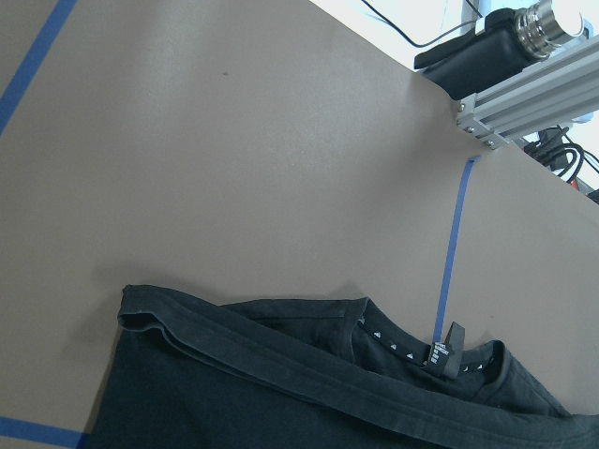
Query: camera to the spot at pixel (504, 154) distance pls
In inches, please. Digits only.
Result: 20.4
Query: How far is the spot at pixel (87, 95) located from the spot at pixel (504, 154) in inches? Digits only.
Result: 17.6
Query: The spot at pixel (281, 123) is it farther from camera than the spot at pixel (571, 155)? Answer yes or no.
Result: No.
